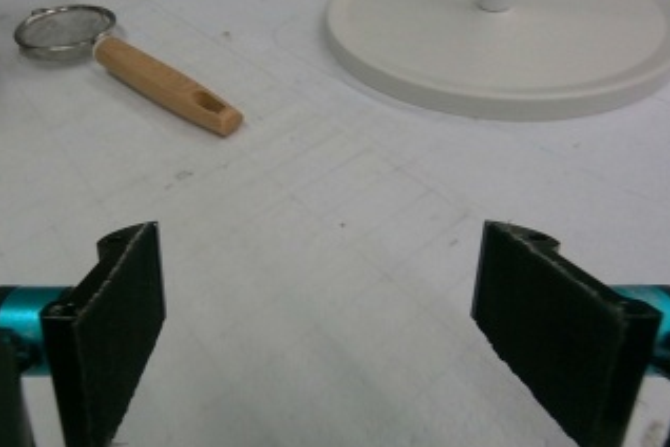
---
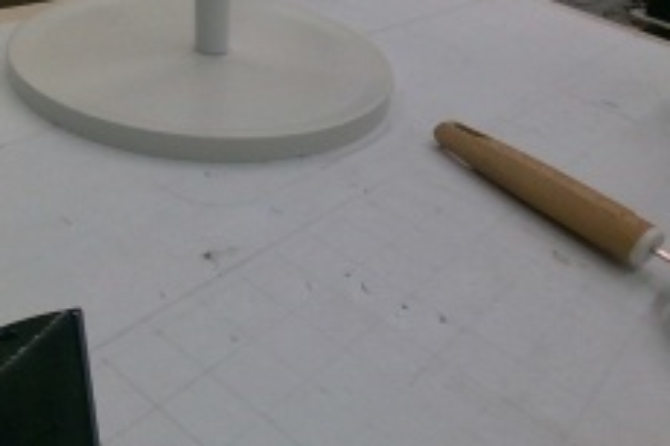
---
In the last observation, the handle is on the right.
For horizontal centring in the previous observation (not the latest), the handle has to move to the right.
